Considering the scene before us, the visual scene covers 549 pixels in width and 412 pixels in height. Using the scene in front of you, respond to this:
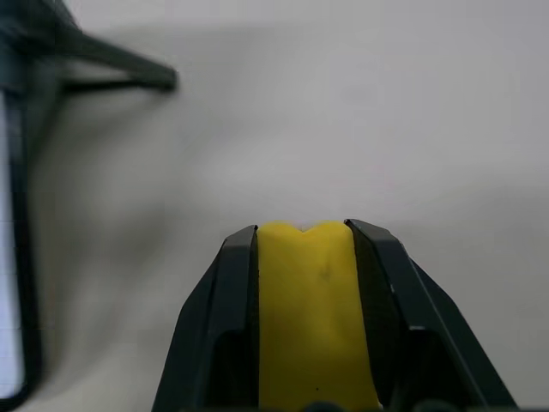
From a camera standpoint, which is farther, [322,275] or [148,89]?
[148,89]

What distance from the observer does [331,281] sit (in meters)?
0.087

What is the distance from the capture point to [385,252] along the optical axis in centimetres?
7.3

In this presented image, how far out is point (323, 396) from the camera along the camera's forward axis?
0.075 meters

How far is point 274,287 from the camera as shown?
8.7 cm

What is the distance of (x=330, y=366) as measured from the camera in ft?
0.256

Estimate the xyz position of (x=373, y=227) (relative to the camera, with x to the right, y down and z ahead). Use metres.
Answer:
(0.027, 0.006, 0.088)

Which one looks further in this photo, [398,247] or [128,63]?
[128,63]

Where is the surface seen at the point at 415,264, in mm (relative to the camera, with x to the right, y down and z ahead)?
(31, 12, 71)

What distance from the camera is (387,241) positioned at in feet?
0.250

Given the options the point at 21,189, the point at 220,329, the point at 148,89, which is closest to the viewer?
the point at 220,329

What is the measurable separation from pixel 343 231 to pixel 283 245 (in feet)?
0.056

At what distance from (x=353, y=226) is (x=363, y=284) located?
0.054ft

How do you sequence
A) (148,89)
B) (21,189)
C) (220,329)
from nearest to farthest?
(220,329), (21,189), (148,89)

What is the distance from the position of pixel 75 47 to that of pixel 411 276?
0.107 m

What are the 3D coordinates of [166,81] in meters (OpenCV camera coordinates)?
(-0.041, -0.049, 0.135)

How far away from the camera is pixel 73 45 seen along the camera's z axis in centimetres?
9.6

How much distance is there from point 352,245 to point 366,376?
3.2 centimetres

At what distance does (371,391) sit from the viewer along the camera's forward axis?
0.075 metres

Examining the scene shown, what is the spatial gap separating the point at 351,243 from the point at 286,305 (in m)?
0.024

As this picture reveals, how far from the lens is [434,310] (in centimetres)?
6.3
